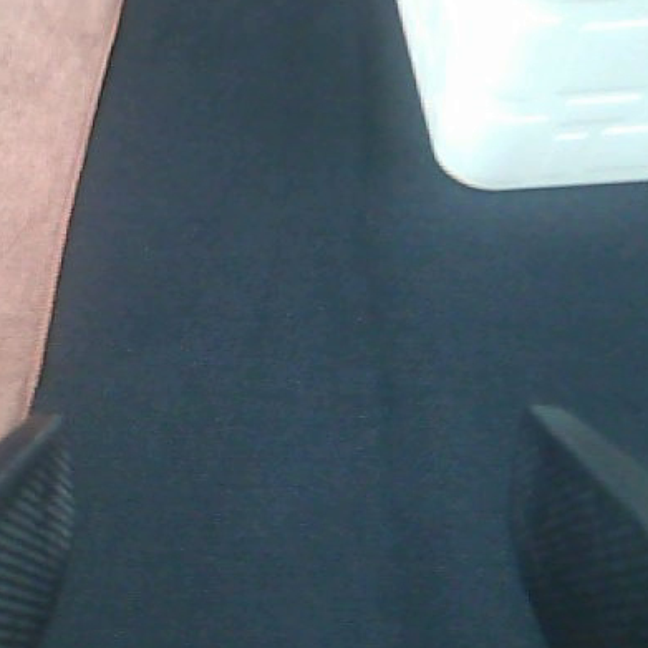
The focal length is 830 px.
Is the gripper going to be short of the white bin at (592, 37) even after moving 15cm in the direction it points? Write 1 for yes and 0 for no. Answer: 1
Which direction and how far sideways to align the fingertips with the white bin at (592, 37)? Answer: Probably 140mm to the right.
